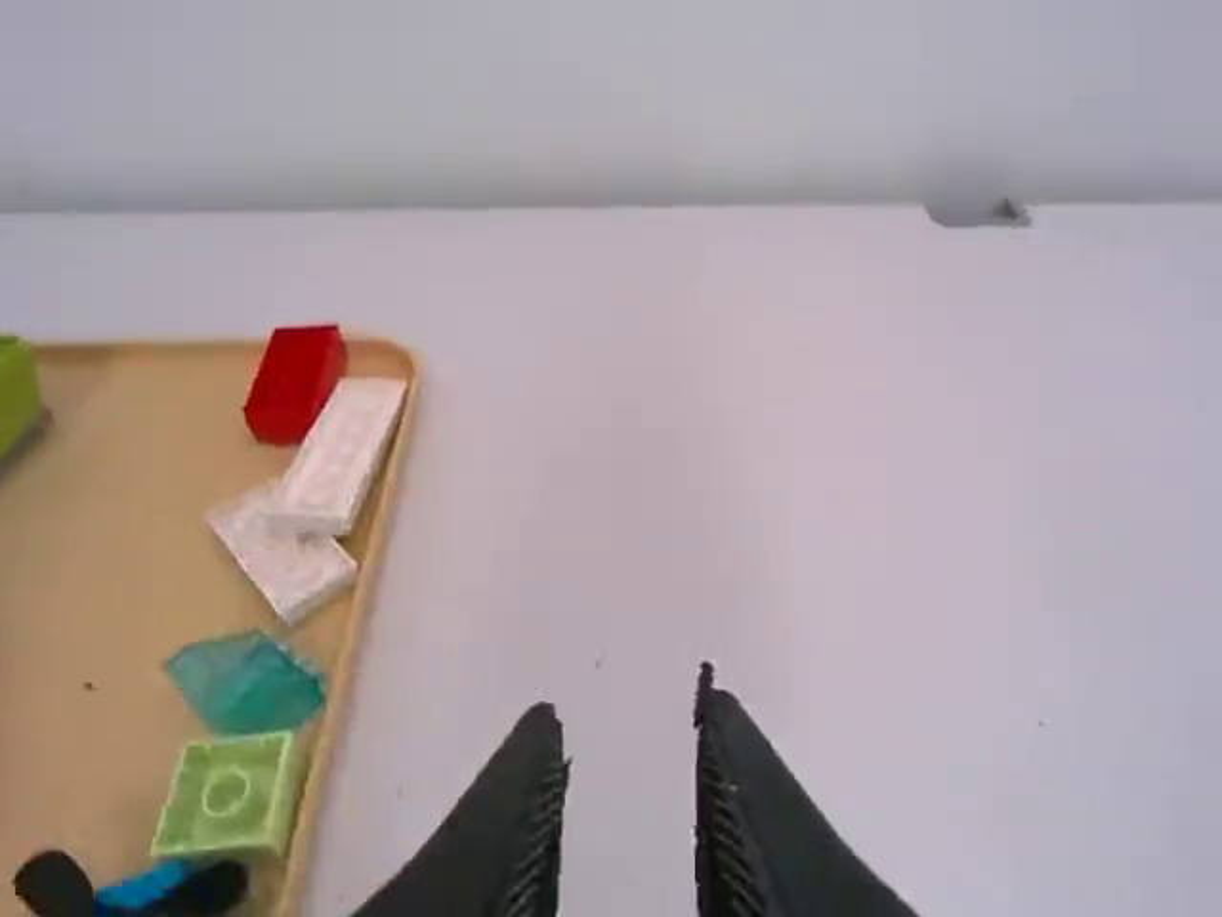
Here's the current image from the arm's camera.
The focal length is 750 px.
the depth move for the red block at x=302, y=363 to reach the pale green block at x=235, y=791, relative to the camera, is closer
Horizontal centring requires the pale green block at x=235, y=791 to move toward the right.
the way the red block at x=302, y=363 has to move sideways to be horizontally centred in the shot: right.
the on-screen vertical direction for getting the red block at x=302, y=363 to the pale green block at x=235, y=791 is down
